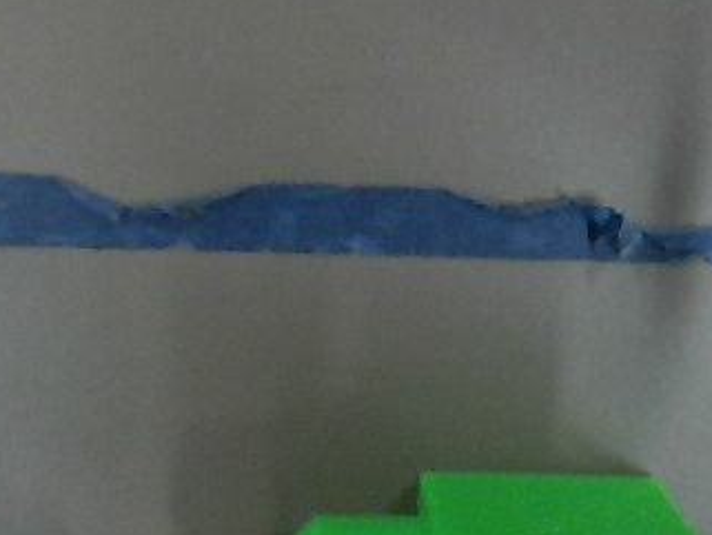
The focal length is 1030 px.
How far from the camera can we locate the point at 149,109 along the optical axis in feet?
0.47

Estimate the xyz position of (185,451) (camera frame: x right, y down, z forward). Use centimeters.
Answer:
(-2.6, 2.8, 15.5)

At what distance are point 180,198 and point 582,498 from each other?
0.236 ft

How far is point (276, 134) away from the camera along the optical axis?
14.6 centimetres

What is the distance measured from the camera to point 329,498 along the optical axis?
158 millimetres

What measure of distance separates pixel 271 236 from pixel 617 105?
0.173ft

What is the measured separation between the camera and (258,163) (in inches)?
5.77

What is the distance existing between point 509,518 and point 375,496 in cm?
2.5

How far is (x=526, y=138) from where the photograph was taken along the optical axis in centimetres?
14.7

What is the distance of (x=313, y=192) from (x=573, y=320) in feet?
0.14

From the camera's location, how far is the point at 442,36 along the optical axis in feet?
0.47

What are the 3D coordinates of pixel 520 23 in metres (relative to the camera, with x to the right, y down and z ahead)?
(0.023, -0.034, 0.144)

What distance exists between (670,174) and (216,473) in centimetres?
8.1

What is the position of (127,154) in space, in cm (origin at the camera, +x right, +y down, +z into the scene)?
(-3.2, -1.6, 14.6)

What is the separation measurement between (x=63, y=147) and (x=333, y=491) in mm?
64

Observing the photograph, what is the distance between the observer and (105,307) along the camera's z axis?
15.0 cm

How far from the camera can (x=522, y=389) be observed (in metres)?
0.15

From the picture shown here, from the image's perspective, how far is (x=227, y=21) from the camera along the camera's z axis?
5.62 inches
